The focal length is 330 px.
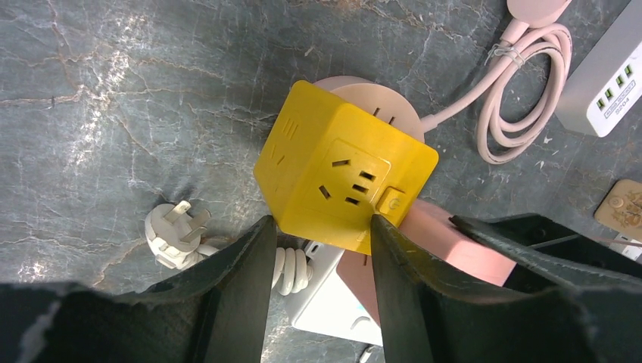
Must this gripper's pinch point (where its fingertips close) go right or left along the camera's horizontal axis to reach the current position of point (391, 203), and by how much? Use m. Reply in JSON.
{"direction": "right", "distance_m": 0.031}

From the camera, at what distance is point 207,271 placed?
0.085 metres

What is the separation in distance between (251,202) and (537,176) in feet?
0.907

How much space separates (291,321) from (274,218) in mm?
137

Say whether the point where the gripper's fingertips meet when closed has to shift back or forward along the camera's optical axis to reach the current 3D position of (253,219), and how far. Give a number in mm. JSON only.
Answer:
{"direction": "forward", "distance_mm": 78}

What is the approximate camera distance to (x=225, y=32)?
0.174 metres

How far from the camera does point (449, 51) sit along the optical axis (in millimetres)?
227

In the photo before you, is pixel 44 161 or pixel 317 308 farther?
pixel 317 308

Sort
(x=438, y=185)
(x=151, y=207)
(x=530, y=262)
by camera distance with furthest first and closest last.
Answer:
(x=438, y=185)
(x=151, y=207)
(x=530, y=262)

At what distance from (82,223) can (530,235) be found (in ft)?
0.833

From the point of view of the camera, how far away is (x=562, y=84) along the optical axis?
10.15 inches

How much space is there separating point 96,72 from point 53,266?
11.9 cm

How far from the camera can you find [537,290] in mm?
187

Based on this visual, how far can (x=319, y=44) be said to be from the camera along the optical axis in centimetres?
19.4

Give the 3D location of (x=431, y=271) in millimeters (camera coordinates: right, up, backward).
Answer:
(27, -23, -84)

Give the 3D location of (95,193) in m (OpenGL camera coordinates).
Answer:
(-0.131, -0.006, -0.185)

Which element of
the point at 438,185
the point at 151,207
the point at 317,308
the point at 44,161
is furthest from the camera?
the point at 438,185

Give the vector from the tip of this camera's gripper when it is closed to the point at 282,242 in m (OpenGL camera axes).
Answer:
(-0.030, -0.026, -0.094)

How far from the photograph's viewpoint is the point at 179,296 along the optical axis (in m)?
0.063

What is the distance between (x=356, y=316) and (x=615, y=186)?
0.343 metres

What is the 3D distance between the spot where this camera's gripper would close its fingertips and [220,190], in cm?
9.1

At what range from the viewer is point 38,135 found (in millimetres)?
164

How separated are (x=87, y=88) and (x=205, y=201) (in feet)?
0.285

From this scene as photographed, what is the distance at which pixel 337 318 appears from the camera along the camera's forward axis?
25.4cm

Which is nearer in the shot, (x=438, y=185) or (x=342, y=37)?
(x=342, y=37)

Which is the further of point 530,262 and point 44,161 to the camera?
point 44,161

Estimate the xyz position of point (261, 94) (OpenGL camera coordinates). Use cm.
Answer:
(-3.8, 5.2, -19.5)
